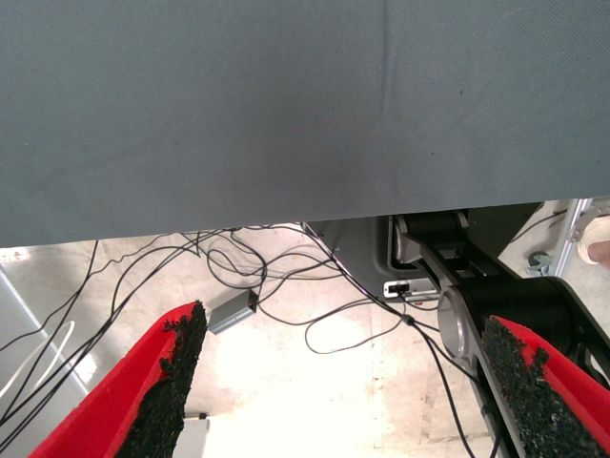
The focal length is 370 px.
Query: Can you tell how far pixel column 189, row 141 is from the camera?
Result: About 0.223 m.
Query: Between pixel column 91, row 117 and pixel column 301, row 365, which is at greater depth?
Result: Pixel column 301, row 365.
Query: Checking: how far is pixel column 53, row 255 from my camera right now?
Result: About 1.250 m.
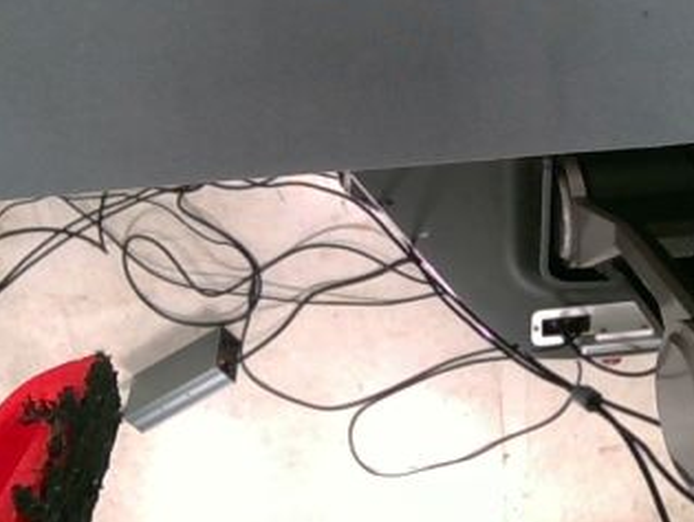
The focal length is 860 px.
Query: Can you tell how far pixel column 263, row 252 is from the camera?
Result: About 1.340 m.
Query: Between pixel column 646, row 34 and pixel column 463, row 379, which is at greater depth?
Result: Pixel column 463, row 379.
Query: Checking: how far is pixel column 492, row 236 from my camera right now?
Result: About 0.967 m.
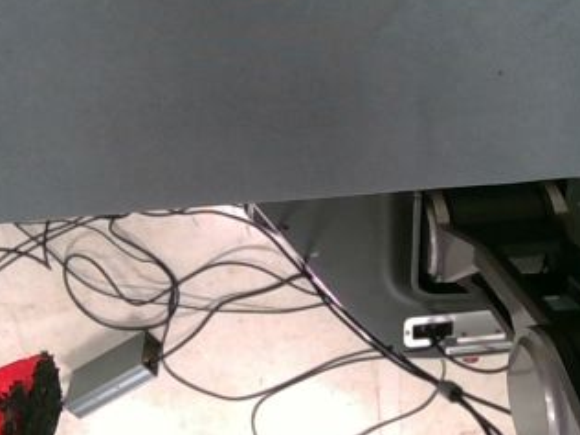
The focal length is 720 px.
Query: Can you tell how far pixel column 268, row 11 is from the camera?
Result: About 0.221 m.
Query: Between pixel column 344, row 41 and pixel column 10, row 245, which is at greater depth?
Result: Pixel column 10, row 245.
Query: Checking: how far is pixel column 573, row 305 from my camera right now?
Result: About 0.775 m.
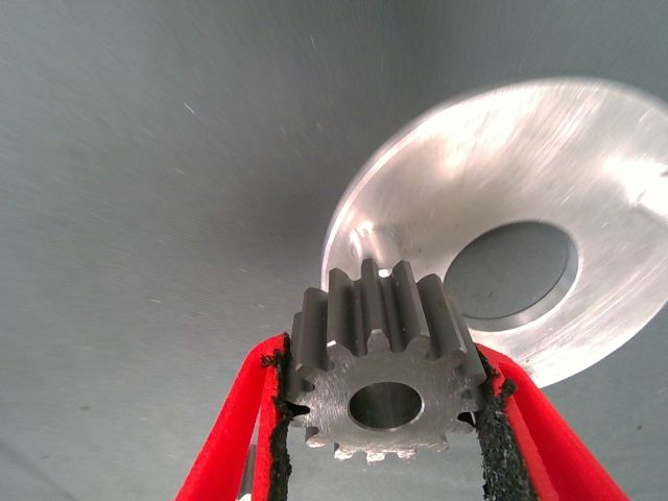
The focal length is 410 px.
Query: Can you tell how far pixel column 146, row 73 is from the camera?
Result: About 0.106 m.
Query: Between pixel column 190, row 247 and pixel column 167, row 32, which is at greater depth?
Result: Pixel column 190, row 247.
Query: Checking: how far is pixel column 211, row 307 from my camera right now?
Result: About 0.151 m.
